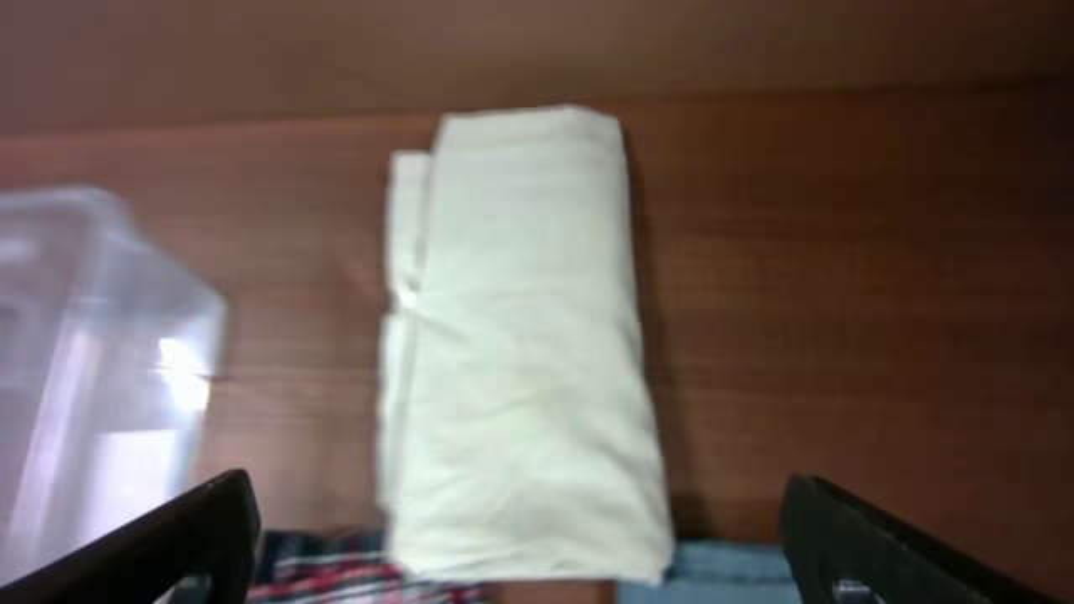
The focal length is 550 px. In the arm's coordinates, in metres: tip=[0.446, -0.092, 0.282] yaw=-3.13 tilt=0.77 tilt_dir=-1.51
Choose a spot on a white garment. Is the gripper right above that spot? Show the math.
White garment: pixel (524, 497)
Where the gripper would land: (554, 496)
Gap right in the picture ≈ -0.018 m
Gap up in the picture ≈ -0.001 m
Picture right, in the arm's axes = (cos(yaw), sin(yaw)) = (cos(-3.13), sin(-3.13)) = (-1.000, -0.012)
Picture up, in the arm's axes = (-sin(yaw), cos(yaw)) = (0.012, -1.000)
Move = gap right × picture right + gap up × picture up = -0.018 × (-1.000, -0.012) + (-0.001) × (0.012, -1.000) = (0.018, 0.001) m
New position = tip + move = (0.446, -0.092) + (0.018, 0.001) = (0.464, -0.091) m
Distance to move = √(0.018² + 0.001²) = 0.018 m
Lined up (within 0.02 m)? 0.018 < 0.02, so yes
